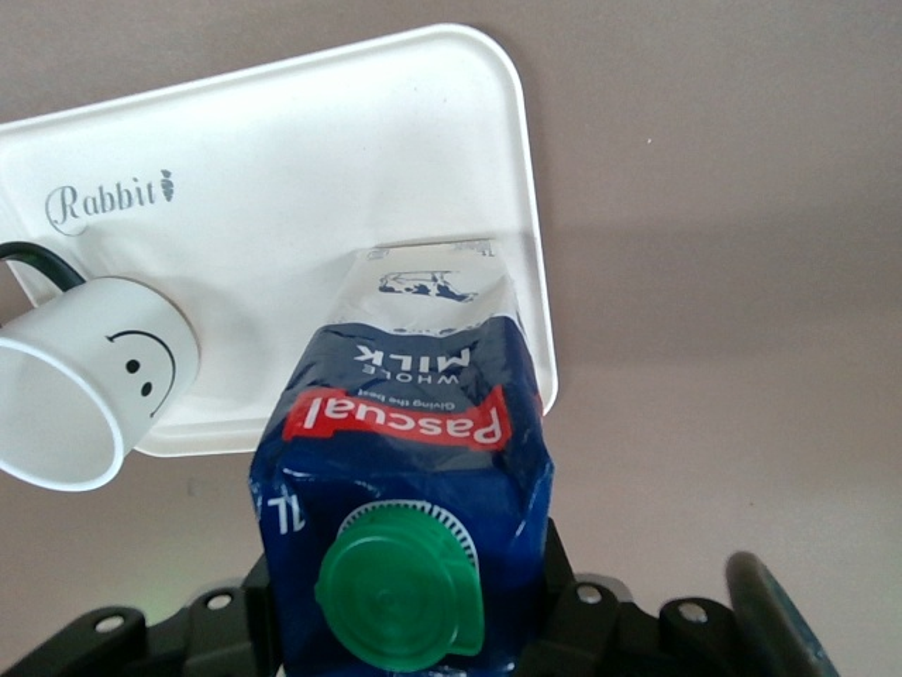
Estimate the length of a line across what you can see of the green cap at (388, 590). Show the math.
True size ≈ 3.2 cm
Endpoints: (321, 608), (475, 567)
Apparent size = √((475 − 321)² + (608 − 567)²) = 159 px
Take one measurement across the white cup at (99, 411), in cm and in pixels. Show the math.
True size ≈ 11.5 cm
Endpoints: (99, 278), (99, 485)
Apparent size = 485 − 278 = 207 px
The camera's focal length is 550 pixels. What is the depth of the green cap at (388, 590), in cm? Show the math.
Distance from the camera = focal length × true size / apparent size = 550 × 3.2 / 159 = 11.1 cm
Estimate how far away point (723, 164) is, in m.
0.26
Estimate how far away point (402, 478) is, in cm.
11.6
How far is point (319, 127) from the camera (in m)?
0.27
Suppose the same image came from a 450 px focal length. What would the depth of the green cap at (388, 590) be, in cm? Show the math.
Distance from the camera = focal length × true size / apparent size = 450 × 3.2 / 159 = 9.1 cm
